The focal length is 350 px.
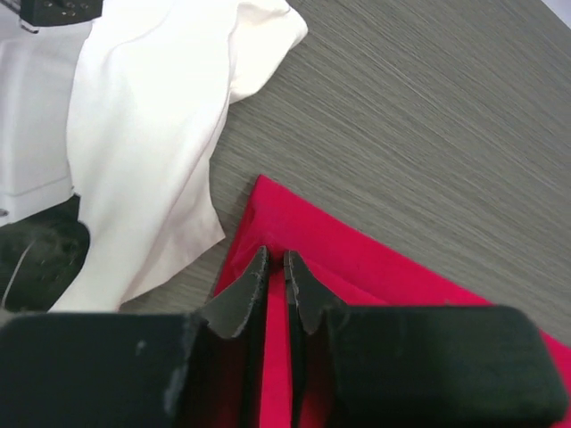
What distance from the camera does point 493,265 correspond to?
0.310 m

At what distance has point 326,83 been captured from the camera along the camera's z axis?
0.864 ft

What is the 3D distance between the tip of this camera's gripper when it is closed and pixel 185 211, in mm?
65

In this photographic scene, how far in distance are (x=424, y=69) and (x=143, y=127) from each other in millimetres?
253

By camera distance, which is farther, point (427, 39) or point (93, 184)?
point (427, 39)

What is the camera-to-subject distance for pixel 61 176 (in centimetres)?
14.2

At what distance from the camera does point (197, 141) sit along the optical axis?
174mm

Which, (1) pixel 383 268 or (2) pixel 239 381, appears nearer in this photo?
(2) pixel 239 381

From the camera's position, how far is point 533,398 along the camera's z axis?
0.030 meters

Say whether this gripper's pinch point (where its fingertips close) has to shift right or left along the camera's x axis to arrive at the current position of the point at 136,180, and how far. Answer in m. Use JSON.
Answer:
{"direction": "left", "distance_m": 0.064}

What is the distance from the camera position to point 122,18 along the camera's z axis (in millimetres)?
168

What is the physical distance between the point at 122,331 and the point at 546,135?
1.485 feet

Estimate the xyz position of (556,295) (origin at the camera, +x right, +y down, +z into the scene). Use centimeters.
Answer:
(26.4, 7.8, 33.9)

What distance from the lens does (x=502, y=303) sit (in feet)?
1.011

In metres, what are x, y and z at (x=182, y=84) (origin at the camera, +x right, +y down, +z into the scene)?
(-0.052, -0.066, 0.175)

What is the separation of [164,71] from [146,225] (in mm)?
77

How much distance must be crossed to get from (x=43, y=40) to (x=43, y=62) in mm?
11

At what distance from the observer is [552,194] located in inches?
14.05

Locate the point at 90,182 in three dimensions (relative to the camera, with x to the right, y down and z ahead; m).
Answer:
(-0.083, -0.014, 0.147)

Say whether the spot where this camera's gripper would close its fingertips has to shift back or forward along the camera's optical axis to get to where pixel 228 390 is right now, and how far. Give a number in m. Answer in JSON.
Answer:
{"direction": "back", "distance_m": 0.094}

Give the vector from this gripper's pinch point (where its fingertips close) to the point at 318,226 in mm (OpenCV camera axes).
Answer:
(25, -11, 92)

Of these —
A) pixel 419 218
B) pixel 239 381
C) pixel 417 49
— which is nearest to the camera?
pixel 239 381

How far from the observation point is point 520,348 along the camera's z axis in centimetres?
3.3

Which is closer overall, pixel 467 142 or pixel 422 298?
pixel 422 298

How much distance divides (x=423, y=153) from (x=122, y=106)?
0.232 m

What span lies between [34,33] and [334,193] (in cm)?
18.8

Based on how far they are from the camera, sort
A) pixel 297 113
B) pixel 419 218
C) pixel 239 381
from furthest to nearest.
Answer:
1. pixel 419 218
2. pixel 297 113
3. pixel 239 381
